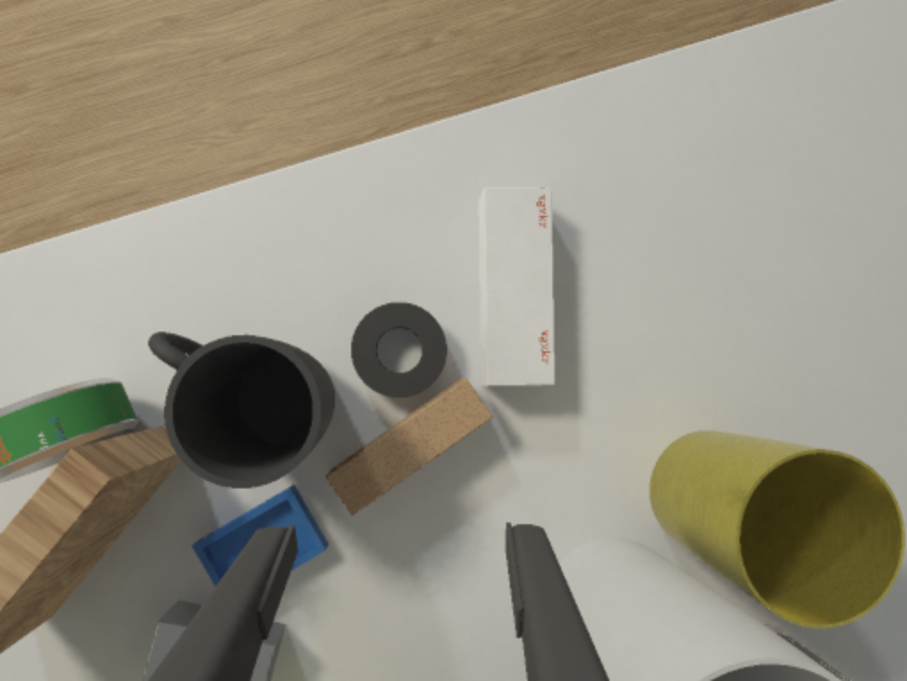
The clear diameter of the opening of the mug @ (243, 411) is 72 millimeters.
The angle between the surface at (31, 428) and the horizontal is 15 degrees.
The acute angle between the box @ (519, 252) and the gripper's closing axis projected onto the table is 90 degrees.
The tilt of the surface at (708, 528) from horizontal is 89 degrees.
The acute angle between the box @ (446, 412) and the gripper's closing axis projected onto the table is 34 degrees.
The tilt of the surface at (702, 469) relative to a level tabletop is 88 degrees.
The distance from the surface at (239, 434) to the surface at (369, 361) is 98 millimeters.
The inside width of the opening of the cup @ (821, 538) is 91 millimeters.
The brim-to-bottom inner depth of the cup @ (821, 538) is 113 millimeters.
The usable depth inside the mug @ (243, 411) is 101 millimeters.
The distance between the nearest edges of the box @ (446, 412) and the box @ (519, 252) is 8 millimeters.
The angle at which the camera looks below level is 85 degrees.
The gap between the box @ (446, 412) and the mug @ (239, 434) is 21 millimeters.
